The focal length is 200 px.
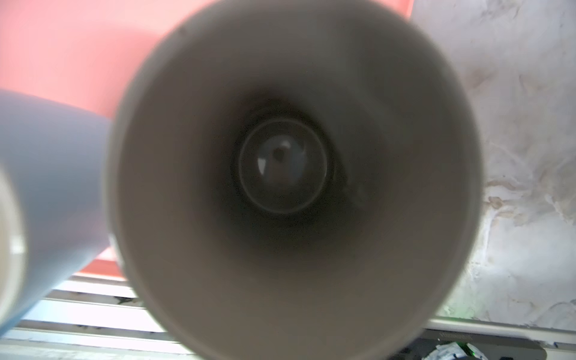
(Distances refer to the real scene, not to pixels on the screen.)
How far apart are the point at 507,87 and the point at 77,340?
42.6cm

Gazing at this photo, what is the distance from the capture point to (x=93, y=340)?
183 mm

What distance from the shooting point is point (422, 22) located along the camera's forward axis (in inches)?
6.11

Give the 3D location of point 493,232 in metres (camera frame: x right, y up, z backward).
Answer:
(0.195, -0.047, -0.188)

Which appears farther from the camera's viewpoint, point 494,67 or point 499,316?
point 499,316

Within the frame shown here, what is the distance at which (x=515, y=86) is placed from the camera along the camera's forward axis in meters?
0.167

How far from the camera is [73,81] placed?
0.146 meters

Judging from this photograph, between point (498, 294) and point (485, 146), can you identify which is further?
point (498, 294)

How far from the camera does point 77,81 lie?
146 mm

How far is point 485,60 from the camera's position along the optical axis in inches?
6.40

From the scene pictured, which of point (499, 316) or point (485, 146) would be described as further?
point (499, 316)

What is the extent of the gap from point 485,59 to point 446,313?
0.716 ft

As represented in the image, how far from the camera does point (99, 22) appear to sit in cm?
14.1

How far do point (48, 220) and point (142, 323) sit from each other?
0.166 metres

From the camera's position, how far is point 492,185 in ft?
0.592

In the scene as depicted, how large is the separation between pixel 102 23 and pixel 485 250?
362mm

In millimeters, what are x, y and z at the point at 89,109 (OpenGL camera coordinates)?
(-144, 48, -149)
